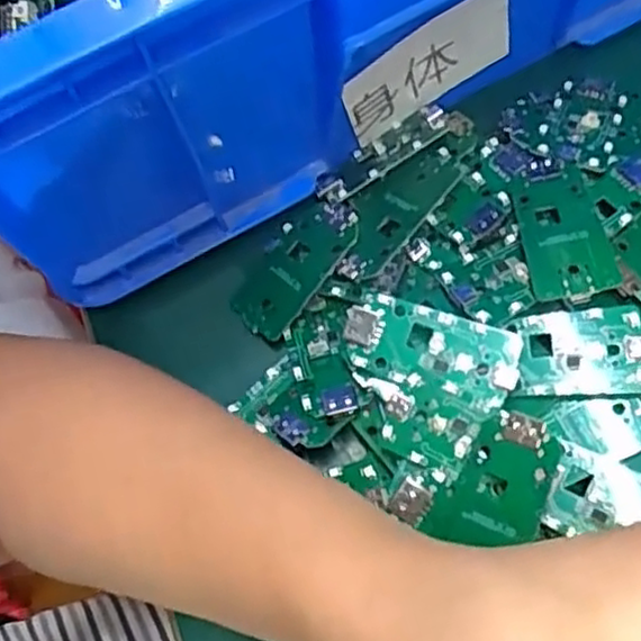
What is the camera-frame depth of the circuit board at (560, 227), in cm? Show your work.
Edges: (546, 178), (581, 298)
Real span across the view ≈ 4.8 cm
Span in pixels = sqrt((581 - 546)^2 + (298 - 178)^2) = 125 px
Focal length ≈ 770 px
Depth = focal length * real span / span in pixels = 770 * 4.8 / 125 = 29.6 cm
